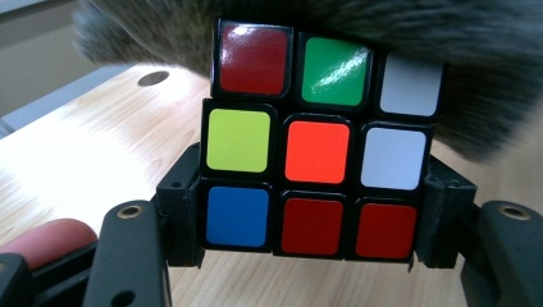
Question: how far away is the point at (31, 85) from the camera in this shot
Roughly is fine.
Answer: about 122 cm

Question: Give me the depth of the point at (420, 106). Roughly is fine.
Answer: about 8 cm

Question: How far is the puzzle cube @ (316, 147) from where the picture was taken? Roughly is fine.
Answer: about 8 cm

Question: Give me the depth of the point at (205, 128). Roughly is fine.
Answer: about 8 cm

